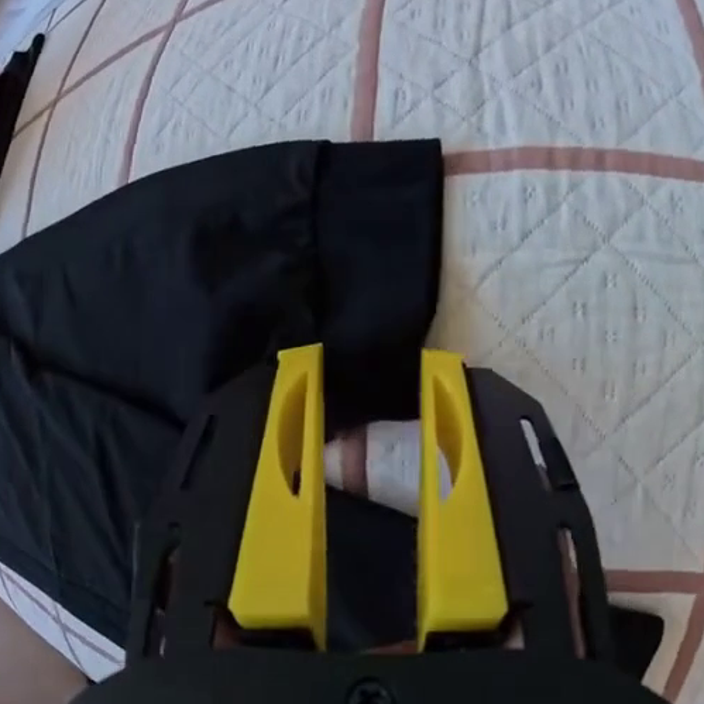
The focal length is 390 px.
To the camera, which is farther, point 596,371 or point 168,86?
point 168,86

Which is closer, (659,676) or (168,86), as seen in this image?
(659,676)

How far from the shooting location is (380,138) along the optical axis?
0.597 ft

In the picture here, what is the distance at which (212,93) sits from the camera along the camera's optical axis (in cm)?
22.5

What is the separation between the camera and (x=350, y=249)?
18.2 centimetres

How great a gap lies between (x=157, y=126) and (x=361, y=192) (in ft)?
0.59

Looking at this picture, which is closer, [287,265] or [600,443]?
[600,443]

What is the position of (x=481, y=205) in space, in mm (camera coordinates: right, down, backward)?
(56, -66, -163)

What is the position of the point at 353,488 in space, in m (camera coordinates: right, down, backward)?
(0.000, 0.065, -0.181)

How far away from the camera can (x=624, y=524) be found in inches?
5.35

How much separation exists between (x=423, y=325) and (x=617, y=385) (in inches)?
3.44

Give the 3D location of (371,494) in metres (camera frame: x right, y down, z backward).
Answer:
(0.009, 0.067, -0.178)

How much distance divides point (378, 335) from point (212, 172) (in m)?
0.14

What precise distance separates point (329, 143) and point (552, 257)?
4.81 inches

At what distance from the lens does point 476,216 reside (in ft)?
0.54

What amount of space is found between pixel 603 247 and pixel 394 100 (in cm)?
12.3

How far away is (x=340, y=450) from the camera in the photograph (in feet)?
0.60

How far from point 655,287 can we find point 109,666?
1.756 ft

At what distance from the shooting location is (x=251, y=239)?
0.20 m

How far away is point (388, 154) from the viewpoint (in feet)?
0.58

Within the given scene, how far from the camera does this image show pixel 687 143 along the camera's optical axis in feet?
0.42
